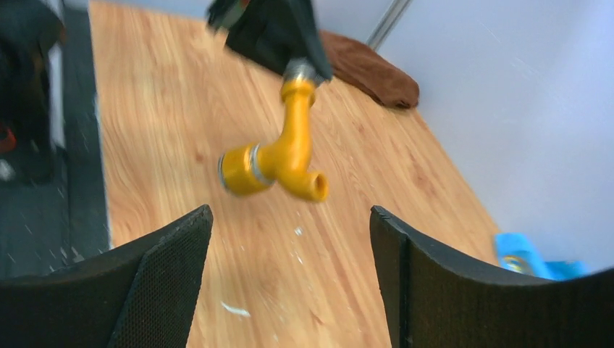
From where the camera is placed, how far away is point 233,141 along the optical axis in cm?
48.3

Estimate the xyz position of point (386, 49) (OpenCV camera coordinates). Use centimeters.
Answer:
(23.4, -34.8, 88.3)

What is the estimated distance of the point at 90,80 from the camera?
449mm

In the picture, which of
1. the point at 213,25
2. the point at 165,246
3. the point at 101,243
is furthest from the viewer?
the point at 101,243

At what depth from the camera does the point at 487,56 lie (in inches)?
25.86

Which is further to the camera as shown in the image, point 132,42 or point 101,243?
point 132,42

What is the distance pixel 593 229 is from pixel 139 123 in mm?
756

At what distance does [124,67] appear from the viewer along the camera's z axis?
18.62 inches

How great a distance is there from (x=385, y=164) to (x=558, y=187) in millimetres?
317

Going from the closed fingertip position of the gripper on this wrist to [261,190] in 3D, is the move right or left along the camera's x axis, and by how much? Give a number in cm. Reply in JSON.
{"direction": "left", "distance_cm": 2.5}

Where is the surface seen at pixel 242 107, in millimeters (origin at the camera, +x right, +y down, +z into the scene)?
(-105, -111, 536)

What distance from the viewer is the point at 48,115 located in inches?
14.49

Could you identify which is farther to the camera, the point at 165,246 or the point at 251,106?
the point at 251,106

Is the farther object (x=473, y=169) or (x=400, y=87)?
(x=400, y=87)

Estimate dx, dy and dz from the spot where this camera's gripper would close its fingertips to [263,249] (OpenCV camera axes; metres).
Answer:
(-0.046, 0.079, 0.252)

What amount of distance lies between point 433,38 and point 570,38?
0.918ft

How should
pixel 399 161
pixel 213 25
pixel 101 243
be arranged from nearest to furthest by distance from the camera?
pixel 213 25 → pixel 101 243 → pixel 399 161

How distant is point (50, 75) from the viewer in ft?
1.335

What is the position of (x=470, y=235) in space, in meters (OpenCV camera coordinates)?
(0.330, 0.125, 0.612)

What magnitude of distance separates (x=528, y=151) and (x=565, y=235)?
0.167 m

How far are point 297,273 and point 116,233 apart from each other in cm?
21.6

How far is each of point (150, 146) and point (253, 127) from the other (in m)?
0.165

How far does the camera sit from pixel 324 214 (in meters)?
0.480

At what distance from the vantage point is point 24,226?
0.301 meters

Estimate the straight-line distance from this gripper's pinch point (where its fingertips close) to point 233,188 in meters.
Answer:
0.086

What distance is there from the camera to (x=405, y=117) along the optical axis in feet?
2.515

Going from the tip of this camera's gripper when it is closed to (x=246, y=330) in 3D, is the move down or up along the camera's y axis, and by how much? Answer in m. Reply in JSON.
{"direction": "down", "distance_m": 0.153}
